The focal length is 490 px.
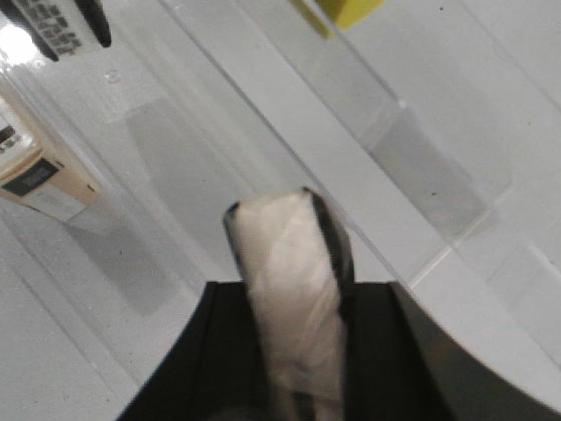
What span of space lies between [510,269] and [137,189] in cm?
18.9

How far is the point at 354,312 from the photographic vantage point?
0.103 meters

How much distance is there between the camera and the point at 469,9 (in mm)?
304

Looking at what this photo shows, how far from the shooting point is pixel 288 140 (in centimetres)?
27.4

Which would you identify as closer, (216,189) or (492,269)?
(492,269)

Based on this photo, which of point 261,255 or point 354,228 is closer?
point 261,255

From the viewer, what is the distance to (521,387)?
27.4 cm

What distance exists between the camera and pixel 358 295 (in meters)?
0.108

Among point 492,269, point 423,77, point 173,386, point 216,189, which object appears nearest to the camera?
point 173,386

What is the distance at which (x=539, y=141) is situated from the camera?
297mm

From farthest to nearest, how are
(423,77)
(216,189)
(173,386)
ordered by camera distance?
(423,77) → (216,189) → (173,386)

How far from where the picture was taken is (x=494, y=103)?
29.7 cm

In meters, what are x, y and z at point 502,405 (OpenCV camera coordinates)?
(0.033, 0.029, 0.075)

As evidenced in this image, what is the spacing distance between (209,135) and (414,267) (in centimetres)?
13.3

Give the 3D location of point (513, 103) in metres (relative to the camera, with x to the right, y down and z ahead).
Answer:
(0.142, -0.066, 0.299)

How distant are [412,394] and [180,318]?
0.185 meters

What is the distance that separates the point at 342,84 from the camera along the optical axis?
13.2 centimetres

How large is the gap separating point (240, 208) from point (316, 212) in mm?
16

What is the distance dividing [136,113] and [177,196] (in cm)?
5.0

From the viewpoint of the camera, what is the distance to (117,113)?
26.1 centimetres

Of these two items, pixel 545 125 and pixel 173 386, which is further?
pixel 545 125

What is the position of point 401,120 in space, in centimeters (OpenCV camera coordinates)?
(3.2, -2.4, 12.8)

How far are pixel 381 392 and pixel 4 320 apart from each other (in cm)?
21.6
